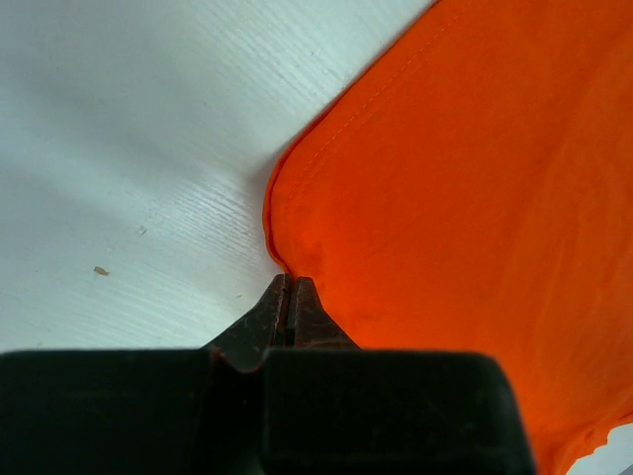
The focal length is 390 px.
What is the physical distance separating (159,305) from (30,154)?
9.3 centimetres

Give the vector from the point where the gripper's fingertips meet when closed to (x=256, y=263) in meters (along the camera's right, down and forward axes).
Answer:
(-0.023, -0.004, 0.063)

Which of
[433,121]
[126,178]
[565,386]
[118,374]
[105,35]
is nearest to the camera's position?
[118,374]

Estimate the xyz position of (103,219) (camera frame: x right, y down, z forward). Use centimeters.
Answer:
(-9.4, -1.0, 17.6)

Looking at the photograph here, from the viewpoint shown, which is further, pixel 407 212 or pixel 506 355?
pixel 506 355

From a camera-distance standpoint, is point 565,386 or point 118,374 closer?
point 118,374

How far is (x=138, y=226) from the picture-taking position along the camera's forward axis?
18.2 cm

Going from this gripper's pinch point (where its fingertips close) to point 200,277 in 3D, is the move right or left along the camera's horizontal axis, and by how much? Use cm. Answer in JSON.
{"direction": "left", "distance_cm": 5.2}

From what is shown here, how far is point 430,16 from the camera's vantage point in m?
0.171

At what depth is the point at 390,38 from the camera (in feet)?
0.565

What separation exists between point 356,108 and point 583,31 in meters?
0.128

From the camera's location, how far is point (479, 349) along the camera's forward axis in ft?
1.030

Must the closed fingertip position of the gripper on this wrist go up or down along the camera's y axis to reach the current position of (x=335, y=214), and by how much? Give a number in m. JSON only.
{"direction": "up", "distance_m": 0.031}

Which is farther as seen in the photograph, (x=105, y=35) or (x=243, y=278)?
(x=243, y=278)

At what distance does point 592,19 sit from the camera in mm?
196

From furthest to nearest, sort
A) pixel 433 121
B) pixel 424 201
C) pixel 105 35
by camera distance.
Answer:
1. pixel 424 201
2. pixel 433 121
3. pixel 105 35

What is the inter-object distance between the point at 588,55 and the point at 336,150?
0.486 feet

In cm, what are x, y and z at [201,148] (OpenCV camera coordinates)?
(-4.8, -4.1, 17.3)

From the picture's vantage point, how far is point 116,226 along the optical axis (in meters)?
0.179

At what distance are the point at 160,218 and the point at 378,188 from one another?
0.366 feet

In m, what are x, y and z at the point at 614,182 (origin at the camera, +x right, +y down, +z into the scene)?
(0.210, -0.040, 0.263)

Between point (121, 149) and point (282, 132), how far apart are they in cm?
7.0

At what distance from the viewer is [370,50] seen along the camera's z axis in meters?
0.172

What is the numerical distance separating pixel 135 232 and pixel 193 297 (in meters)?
0.049

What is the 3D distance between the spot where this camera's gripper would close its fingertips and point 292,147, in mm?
70

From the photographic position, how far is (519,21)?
18.5cm

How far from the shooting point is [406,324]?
0.270 meters
